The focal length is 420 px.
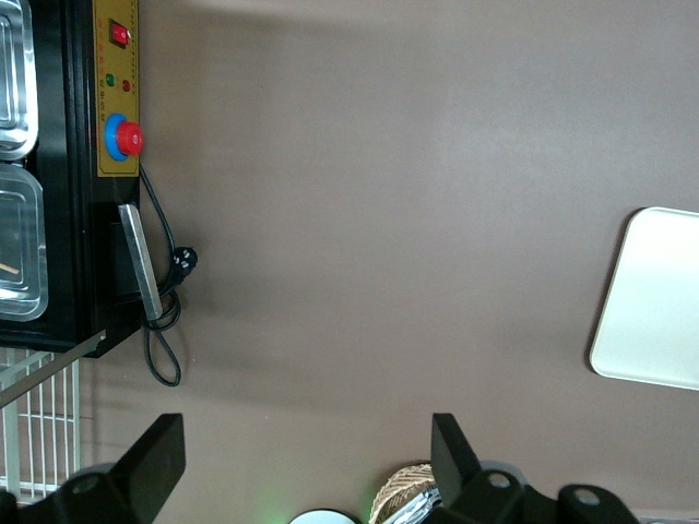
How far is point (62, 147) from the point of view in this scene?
1.473 feet

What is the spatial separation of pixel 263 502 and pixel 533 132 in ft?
2.33

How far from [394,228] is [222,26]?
0.36 meters

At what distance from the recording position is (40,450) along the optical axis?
0.69 m

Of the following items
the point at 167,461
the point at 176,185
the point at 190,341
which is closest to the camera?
the point at 167,461

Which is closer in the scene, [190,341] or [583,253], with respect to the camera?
[583,253]

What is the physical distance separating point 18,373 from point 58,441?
0.26 metres

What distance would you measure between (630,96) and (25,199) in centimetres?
74.5

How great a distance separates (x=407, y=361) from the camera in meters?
0.65

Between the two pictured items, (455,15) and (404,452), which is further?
(404,452)

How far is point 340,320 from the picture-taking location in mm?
636

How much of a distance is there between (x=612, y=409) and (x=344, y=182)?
1.760ft

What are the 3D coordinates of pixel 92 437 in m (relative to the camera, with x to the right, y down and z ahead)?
(-0.430, 0.280, 0.696)

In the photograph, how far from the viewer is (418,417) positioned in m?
0.67

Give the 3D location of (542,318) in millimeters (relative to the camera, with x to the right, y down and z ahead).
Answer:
(280, 75, 623)

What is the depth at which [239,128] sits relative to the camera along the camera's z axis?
58.2 cm

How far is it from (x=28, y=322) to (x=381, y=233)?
0.44 metres

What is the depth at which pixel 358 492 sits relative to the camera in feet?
2.27

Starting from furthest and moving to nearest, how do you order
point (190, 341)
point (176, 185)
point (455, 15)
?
point (190, 341) → point (176, 185) → point (455, 15)

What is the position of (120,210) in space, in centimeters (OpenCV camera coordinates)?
(-27.7, -6.9, 50.3)

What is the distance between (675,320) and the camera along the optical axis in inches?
24.16

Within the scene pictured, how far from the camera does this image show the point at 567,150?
22.54 inches
